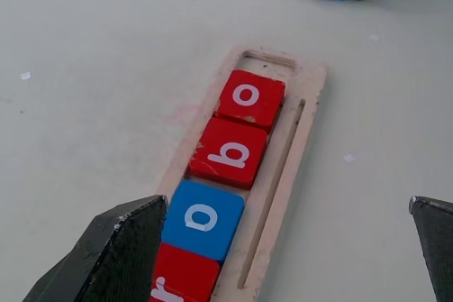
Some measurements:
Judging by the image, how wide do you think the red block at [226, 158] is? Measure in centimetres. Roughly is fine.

3

